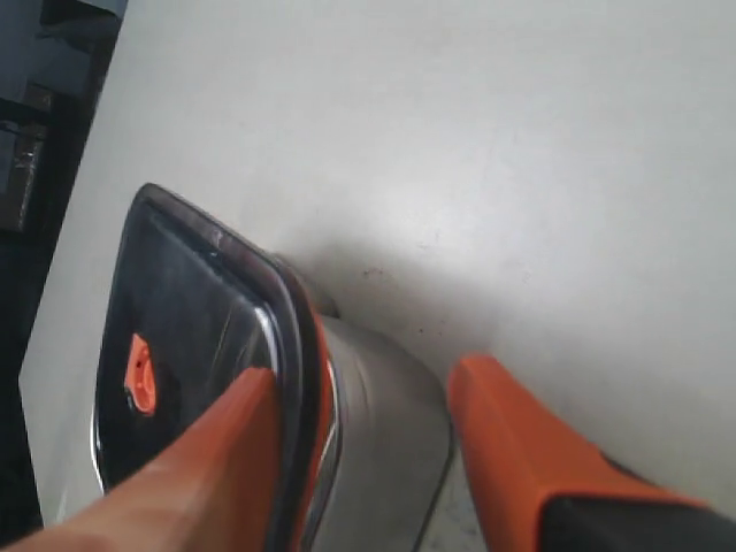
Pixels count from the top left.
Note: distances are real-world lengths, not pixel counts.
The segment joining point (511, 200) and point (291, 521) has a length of 13 cm.
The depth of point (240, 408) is 10 cm.
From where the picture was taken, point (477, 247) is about 21 cm away.
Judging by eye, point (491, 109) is 22 cm from the camera.
